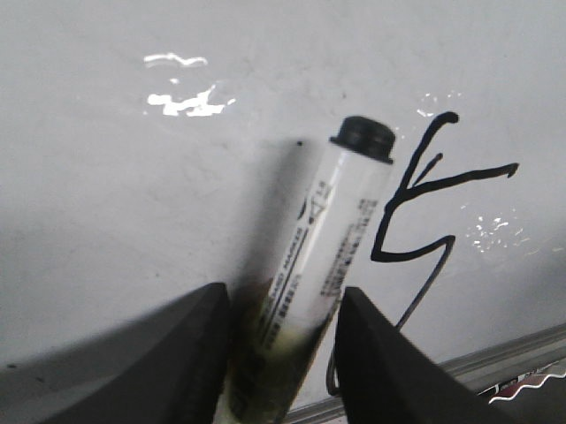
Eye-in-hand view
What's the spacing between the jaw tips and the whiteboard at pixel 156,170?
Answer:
51 mm
